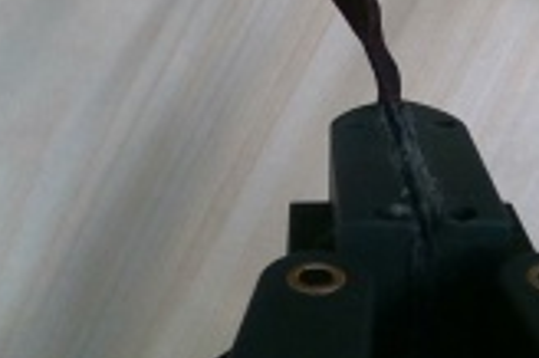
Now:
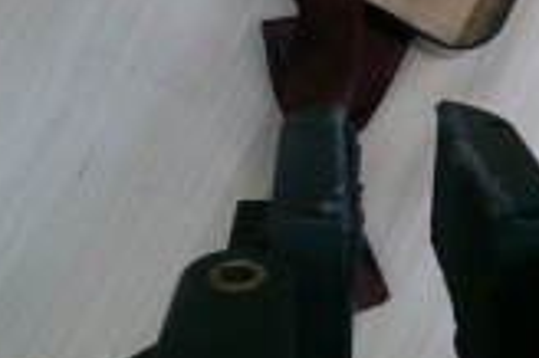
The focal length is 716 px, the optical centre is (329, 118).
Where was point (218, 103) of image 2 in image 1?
out of view
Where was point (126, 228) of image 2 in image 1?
out of view
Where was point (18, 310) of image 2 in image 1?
out of view
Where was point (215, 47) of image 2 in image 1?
out of view
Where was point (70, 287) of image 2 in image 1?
out of view
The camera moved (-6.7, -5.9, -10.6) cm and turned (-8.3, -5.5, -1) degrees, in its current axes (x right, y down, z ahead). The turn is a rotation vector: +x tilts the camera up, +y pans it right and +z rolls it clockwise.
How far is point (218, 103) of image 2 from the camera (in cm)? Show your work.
In image 1: out of view, so can't triangulate
Depth ≈ 28.8 cm
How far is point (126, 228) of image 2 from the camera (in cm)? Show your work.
In image 1: out of view, so can't triangulate
Depth ≈ 28.4 cm
